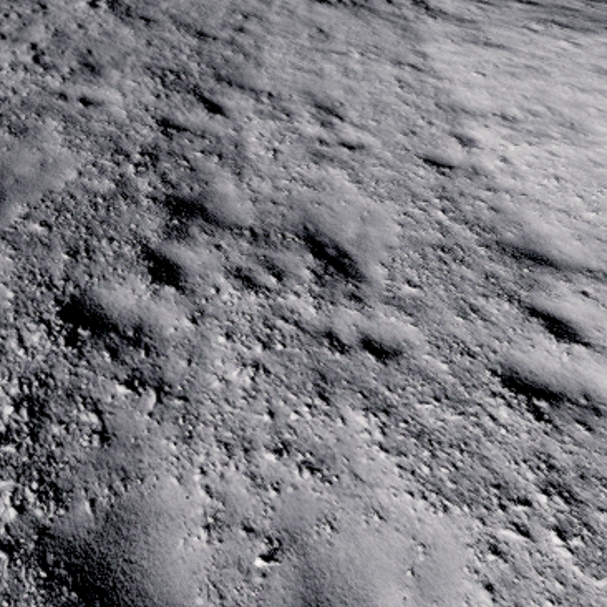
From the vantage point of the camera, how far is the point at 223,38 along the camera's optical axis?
10.7m

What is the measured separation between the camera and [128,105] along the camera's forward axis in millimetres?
7888

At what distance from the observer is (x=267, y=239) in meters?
6.24

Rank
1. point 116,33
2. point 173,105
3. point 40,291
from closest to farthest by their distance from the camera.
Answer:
1. point 40,291
2. point 173,105
3. point 116,33

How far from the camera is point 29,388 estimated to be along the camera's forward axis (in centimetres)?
415

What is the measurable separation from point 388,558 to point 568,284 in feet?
13.2

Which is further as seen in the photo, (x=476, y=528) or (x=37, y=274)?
(x=37, y=274)

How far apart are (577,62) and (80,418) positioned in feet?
41.0

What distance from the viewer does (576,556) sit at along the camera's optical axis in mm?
4212

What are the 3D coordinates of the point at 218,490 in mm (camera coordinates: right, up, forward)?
(-651, -1347, 3998)

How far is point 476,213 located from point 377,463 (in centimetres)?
422

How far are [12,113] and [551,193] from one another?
7838 mm

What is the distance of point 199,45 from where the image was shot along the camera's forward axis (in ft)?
33.5

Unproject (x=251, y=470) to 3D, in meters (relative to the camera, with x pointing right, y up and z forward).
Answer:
(-0.42, -1.24, 4.16)

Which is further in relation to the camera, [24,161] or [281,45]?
[281,45]

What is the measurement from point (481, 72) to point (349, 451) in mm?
9641

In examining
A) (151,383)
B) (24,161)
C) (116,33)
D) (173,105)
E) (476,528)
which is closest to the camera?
(476,528)

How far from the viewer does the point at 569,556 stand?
4.20 meters

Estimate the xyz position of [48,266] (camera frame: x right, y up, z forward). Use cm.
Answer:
(-262, 39, 513)

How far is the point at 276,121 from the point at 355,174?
1.85 meters

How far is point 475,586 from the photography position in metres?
3.91

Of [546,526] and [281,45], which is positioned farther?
[281,45]

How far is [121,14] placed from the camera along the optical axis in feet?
34.5
